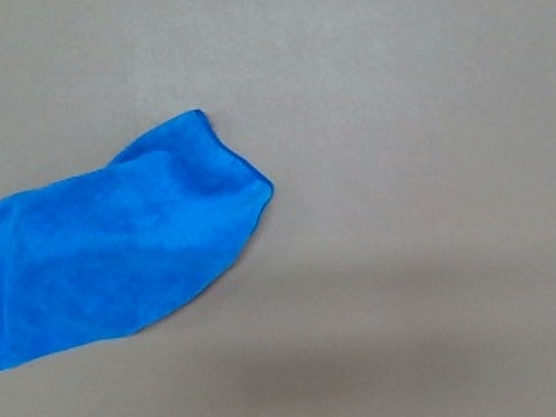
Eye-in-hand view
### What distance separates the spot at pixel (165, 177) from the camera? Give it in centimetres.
~55.0 centimetres.

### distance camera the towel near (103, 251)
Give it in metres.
~0.553 metres.

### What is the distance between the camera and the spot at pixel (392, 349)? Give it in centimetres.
~56.1 centimetres.

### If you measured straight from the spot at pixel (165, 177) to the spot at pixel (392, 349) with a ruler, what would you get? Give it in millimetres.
~239 millimetres.

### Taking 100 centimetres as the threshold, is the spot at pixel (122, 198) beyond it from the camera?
Nope.

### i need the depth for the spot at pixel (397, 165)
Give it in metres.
~0.547 metres.

